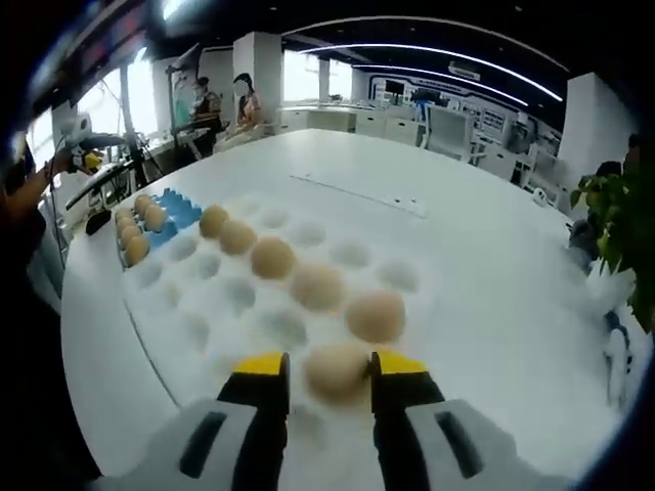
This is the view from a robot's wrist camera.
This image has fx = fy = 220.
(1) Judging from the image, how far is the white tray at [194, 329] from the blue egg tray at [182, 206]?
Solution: 25.3 cm
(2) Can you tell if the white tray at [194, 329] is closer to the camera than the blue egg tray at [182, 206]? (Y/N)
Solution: Y
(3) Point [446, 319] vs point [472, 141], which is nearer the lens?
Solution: Point [446, 319]
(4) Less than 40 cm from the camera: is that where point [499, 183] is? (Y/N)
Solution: N
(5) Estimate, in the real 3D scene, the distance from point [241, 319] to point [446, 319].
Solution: 18.5 cm
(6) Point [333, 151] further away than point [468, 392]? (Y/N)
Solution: Y
